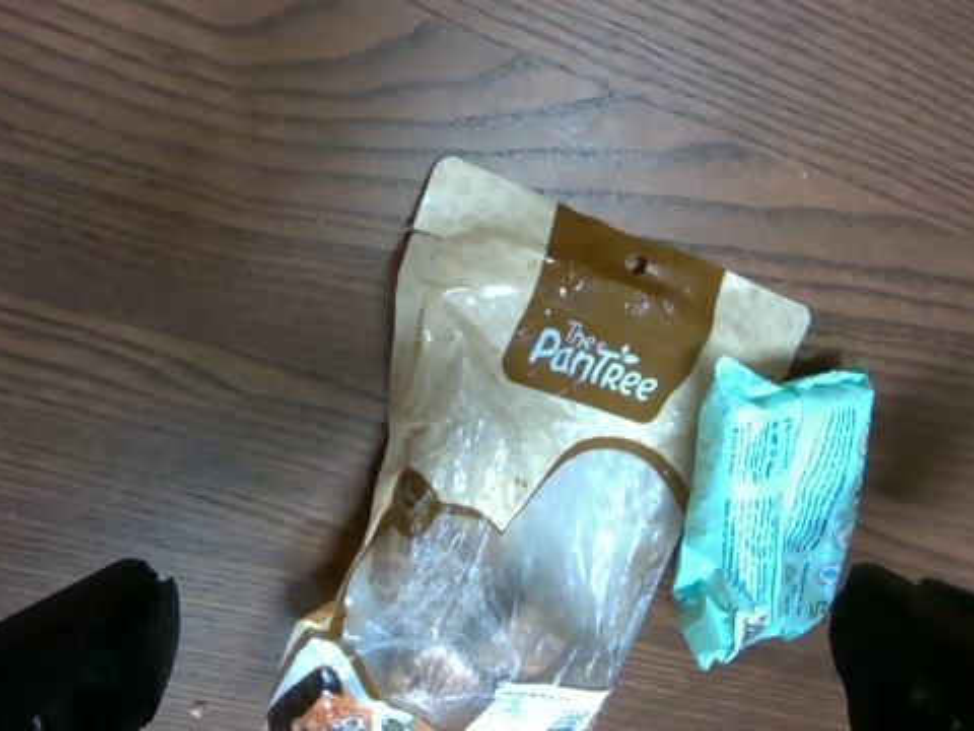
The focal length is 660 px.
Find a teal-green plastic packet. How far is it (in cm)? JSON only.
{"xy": [784, 433], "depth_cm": 22.0}
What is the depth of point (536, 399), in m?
0.223
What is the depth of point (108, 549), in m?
0.235
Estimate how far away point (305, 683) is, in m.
0.231
